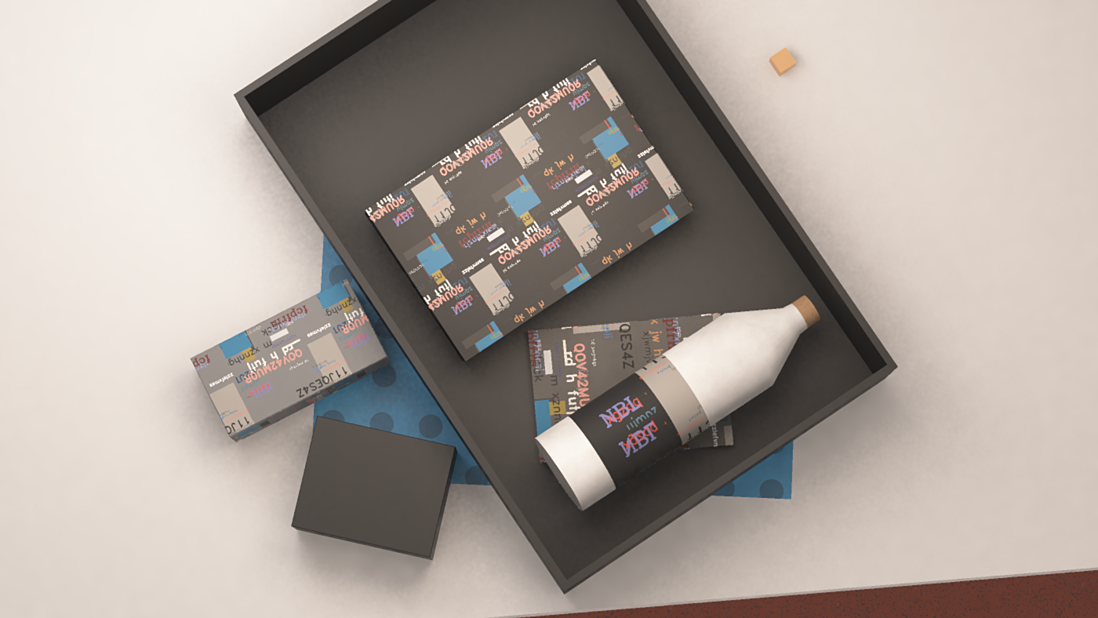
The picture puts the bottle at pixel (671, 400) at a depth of 10 ft.
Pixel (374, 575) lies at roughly 10 ft from the camera.
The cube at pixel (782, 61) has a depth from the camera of 10 ft.
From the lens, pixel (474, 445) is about 10 ft away.
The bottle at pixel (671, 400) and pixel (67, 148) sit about 2 ft from each other.
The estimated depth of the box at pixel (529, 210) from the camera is 10 ft.
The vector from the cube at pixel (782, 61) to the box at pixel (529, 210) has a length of 1 ft.
